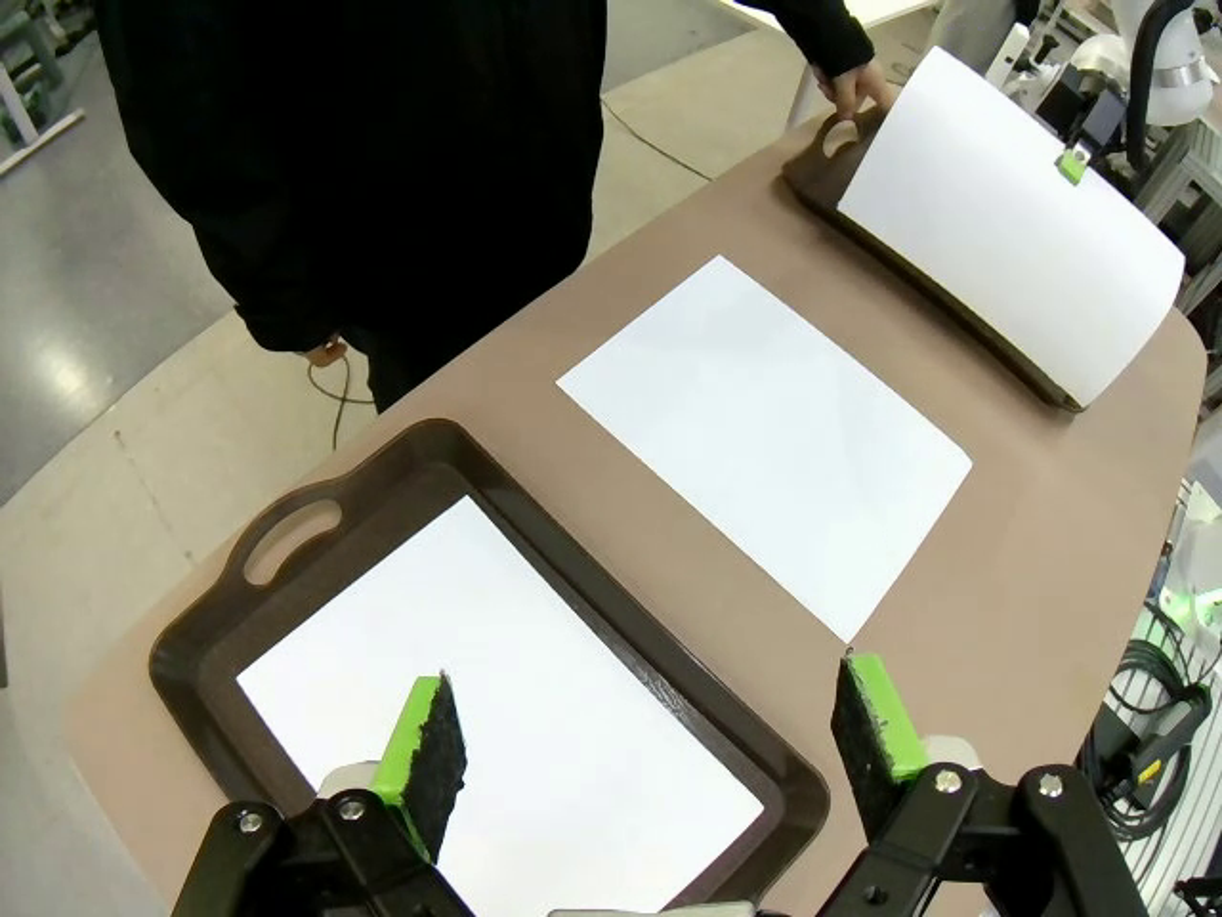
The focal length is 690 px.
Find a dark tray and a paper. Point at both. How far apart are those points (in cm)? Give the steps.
Dark tray: pixel (434, 467), depth ≈ 49.1 cm
Paper: pixel (821, 472), depth ≈ 52.7 cm
Difference in the image plane ≈ 29.5 cm
Depth difference = 52.7 - 49.1 = 3.6 cm
Straight-line distance = √(difference in the image plane² + depth difference²) = √(29.5² + 3.6²) = 29.7 cm
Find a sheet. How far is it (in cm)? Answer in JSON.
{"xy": [1062, 266], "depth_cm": 48.1}
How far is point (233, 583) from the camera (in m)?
0.424
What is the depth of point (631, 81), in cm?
207.6
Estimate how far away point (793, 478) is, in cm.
52.2
